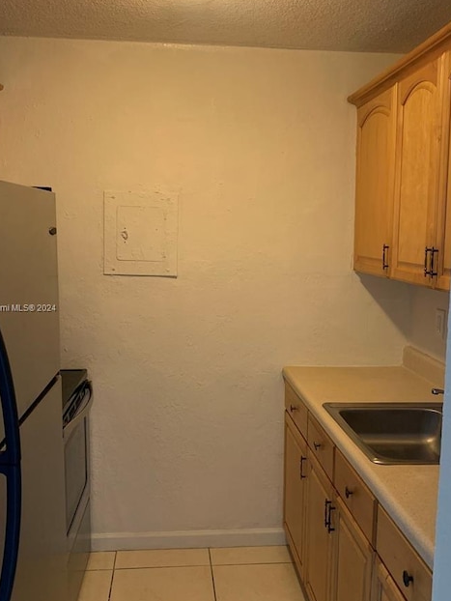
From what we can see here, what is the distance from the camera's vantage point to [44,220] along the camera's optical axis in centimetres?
163

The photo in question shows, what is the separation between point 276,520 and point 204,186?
174cm

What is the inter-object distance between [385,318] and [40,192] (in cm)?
201

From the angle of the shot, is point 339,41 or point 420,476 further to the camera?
point 339,41

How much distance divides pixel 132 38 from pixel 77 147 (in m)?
0.55

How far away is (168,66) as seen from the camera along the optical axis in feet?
9.34

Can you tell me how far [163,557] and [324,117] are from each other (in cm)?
230

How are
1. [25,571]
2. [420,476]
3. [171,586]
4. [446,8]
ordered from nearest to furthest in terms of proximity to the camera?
[25,571] < [420,476] < [446,8] < [171,586]

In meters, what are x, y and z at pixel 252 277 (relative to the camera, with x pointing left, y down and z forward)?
(-0.13, -0.11, 2.98)

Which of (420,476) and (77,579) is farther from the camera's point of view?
(77,579)

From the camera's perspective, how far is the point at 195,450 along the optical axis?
3063 mm

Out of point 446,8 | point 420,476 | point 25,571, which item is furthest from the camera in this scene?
point 446,8

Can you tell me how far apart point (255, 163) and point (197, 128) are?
319mm

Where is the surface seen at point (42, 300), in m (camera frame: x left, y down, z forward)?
(0.47, 0.00, 1.58)

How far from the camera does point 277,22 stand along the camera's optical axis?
8.30 feet

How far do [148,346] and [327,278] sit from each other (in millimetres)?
953

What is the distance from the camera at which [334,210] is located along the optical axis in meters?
2.98

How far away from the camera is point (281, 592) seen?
2.69 meters

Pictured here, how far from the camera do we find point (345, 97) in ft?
9.60

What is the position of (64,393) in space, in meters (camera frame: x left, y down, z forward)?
(0.67, 0.39, 2.52)

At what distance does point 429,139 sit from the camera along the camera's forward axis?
2119 millimetres

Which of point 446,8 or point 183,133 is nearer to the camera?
point 446,8

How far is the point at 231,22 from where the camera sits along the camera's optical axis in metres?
2.55
